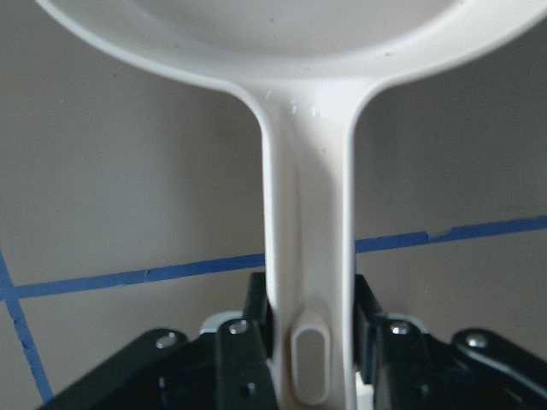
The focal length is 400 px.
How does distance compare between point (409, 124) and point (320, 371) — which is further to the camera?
point (409, 124)

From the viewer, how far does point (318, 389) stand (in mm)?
137

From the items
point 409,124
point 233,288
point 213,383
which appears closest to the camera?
point 213,383

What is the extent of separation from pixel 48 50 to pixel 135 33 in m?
0.098

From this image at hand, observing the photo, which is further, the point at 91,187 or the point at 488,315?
the point at 488,315

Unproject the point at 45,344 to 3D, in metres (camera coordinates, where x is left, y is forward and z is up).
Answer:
(0.160, 0.272, -0.097)

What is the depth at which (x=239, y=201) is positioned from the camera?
251 millimetres

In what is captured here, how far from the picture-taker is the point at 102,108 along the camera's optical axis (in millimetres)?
234

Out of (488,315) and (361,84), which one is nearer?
(361,84)

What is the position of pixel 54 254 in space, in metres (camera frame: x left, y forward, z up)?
(0.144, 0.256, -0.032)

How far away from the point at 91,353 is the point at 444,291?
0.247 m

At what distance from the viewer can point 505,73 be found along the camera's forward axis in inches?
9.35

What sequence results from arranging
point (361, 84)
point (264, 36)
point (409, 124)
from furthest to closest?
point (409, 124) > point (264, 36) > point (361, 84)

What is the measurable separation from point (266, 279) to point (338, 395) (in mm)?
46

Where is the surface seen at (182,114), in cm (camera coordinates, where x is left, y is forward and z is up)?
(5.7, 23.7, 5.3)

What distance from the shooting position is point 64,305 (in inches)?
10.43

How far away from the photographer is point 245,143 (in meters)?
0.242

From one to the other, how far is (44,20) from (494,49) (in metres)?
0.260

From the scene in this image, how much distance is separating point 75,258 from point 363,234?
0.188 metres

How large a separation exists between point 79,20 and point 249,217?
0.141m

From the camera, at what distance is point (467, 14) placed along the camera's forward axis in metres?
0.154

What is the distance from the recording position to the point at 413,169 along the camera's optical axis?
24.9cm

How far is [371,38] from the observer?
6.53 inches
